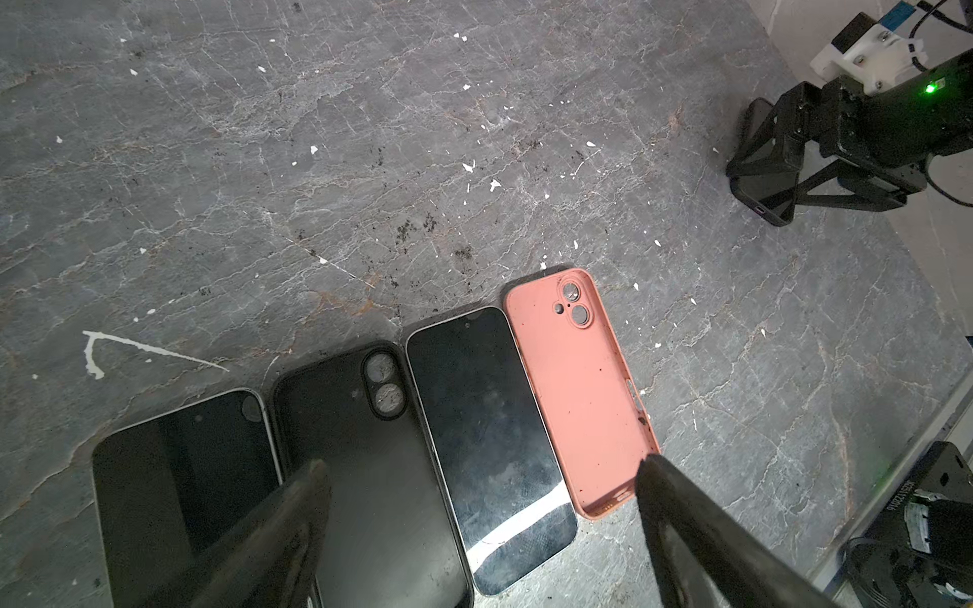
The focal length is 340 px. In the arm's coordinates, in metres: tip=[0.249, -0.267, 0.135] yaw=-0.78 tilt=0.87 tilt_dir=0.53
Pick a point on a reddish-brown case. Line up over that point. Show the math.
Reddish-brown case: pixel (596, 419)
Spot straight below the gripper: (427, 454)
Offset right in the image: about 0.119 m
Offset up in the image: about 0.019 m
Image right, in the arm's axes = (cos(yaw), sin(yaw)) = (cos(-0.78), sin(-0.78)) = (0.711, -0.703)
Image up, in the arm's axes = (-sin(yaw), cos(yaw)) = (0.703, 0.711)
Move = offset right * image right + offset up * image up = 0.119 * (0.711, -0.703) + 0.019 * (0.703, 0.711) = (0.098, -0.070) m
Goal = tip + move = (0.249, -0.267) + (0.098, -0.070) = (0.347, -0.337) m
Distance to move = sqrt(0.098^2 + (-0.070)^2) = 0.120 m
Already lined up (within 0.02 m)? 0.120 >= 0.02, so no
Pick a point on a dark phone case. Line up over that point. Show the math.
Dark phone case: pixel (390, 558)
Spot straight below the gripper: (427, 454)
Offset right in the image: about -0.017 m
Offset up in the image: about -0.049 m
Image right, in the arm's axes = (cos(yaw), sin(yaw)) = (cos(-0.78), sin(-0.78)) = (0.711, -0.703)
Image up, in the arm's axes = (-sin(yaw), cos(yaw)) = (0.703, 0.711)
Move = offset right * image right + offset up * image up = -0.017 * (0.711, -0.703) + (-0.049) * (0.703, 0.711) = (-0.047, -0.023) m
Goal = tip + move = (0.249, -0.267) + (-0.047, -0.023) = (0.202, -0.290) m
Distance to move = sqrt((-0.047)^2 + (-0.023)^2) = 0.052 m
Already lined up (within 0.02 m)? 0.052 >= 0.02, so no
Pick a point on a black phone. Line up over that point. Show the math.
Black phone: pixel (491, 442)
Spot straight below the gripper: (427, 454)
Offset right in the image: about 0.040 m
Offset up in the image: about 0.006 m
Image right, in the arm's axes = (cos(yaw), sin(yaw)) = (cos(-0.78), sin(-0.78)) = (0.711, -0.703)
Image up, in the arm's axes = (-sin(yaw), cos(yaw)) = (0.703, 0.711)
Move = offset right * image right + offset up * image up = 0.040 * (0.711, -0.703) + 0.006 * (0.703, 0.711) = (0.033, -0.024) m
Goal = tip + move = (0.249, -0.267) + (0.033, -0.024) = (0.282, -0.291) m
Distance to move = sqrt(0.033^2 + (-0.024)^2) = 0.041 m
Already lined up (within 0.02 m)? 0.041 >= 0.02, so no
